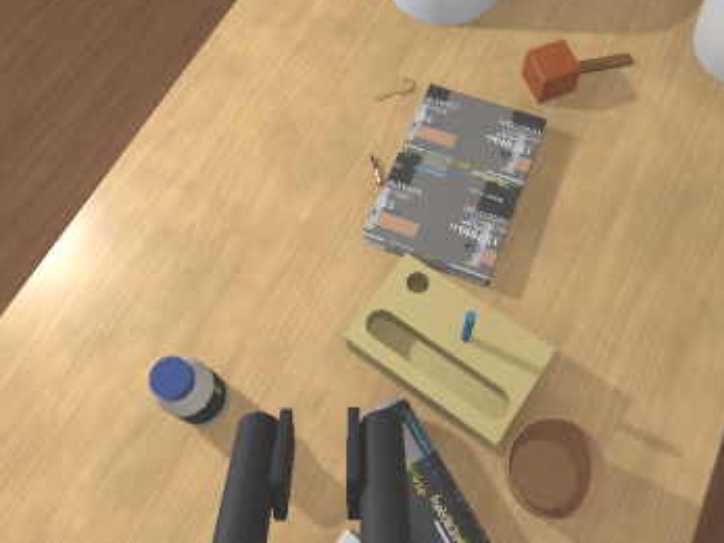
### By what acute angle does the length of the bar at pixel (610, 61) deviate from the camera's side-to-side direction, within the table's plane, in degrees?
9

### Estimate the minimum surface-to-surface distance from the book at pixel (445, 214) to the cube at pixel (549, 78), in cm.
2.7

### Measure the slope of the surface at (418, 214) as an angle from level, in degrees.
0

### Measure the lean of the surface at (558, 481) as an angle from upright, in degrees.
90

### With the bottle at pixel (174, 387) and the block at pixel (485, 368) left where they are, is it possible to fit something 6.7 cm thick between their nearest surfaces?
Yes

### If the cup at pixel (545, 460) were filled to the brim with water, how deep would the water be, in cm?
5.4

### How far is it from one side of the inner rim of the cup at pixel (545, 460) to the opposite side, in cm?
6.6

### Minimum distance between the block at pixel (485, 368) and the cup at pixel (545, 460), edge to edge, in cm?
0.7

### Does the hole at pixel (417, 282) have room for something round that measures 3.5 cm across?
No

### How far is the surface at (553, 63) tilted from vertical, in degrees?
89

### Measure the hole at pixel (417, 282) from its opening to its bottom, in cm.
3.6

